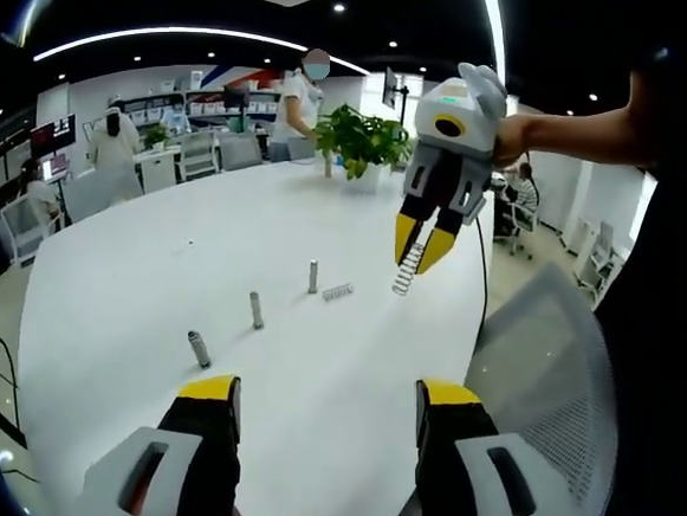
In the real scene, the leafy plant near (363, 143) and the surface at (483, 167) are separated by 66.8 centimeters, point to point.
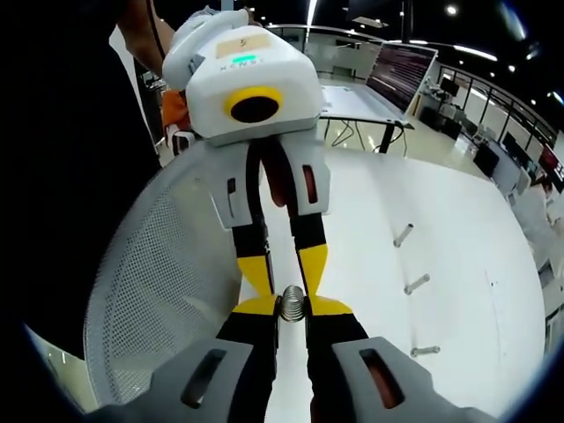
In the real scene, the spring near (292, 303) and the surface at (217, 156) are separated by 11.1 centimeters, point to point.
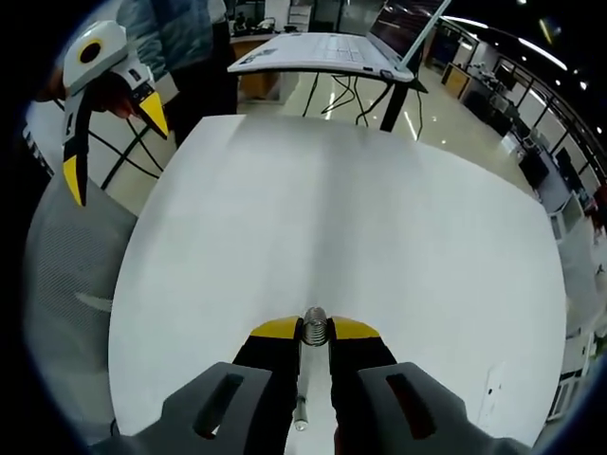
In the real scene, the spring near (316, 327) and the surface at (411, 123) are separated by 245.7 centimeters, point to point.
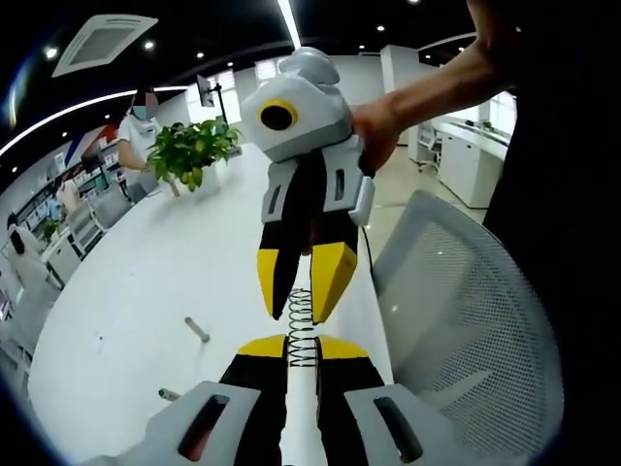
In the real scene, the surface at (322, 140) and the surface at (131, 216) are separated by 114.6 centimeters, point to point.
